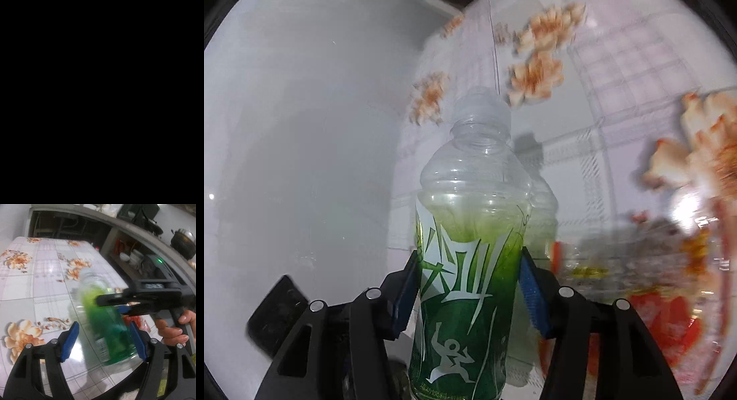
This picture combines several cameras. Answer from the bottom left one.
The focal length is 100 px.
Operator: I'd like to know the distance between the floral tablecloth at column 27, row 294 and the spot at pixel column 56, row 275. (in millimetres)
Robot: 115 mm
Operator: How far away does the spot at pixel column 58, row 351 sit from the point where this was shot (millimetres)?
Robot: 69 mm
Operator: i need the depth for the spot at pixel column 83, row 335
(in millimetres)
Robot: 196 mm
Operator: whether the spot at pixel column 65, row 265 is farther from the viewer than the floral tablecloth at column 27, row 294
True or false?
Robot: true
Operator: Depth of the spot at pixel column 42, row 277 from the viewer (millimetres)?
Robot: 249 mm
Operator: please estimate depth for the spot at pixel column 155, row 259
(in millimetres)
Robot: 157 mm
